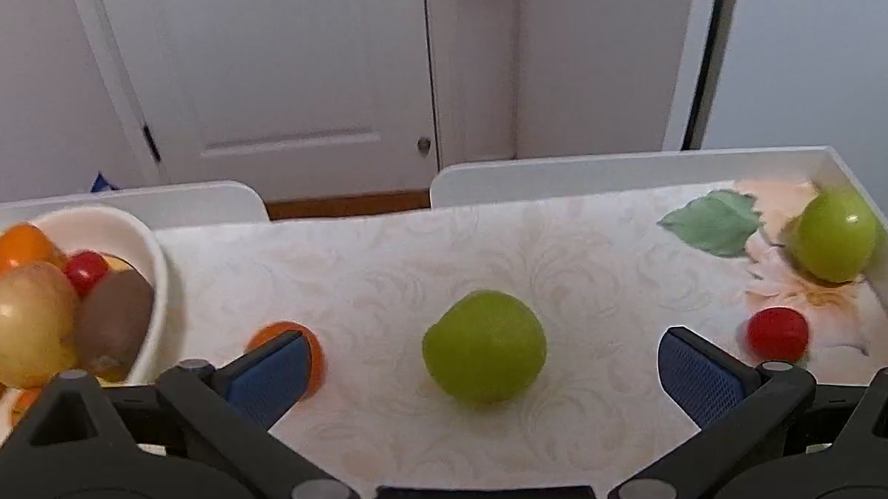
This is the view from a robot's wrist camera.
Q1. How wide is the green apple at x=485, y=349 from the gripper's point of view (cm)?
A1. About 5.1 cm.

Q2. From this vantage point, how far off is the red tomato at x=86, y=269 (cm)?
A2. About 26.8 cm.

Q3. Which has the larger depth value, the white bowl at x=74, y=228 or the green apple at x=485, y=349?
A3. The white bowl.

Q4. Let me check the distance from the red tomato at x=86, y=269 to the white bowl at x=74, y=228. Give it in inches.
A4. About 2.1 in.

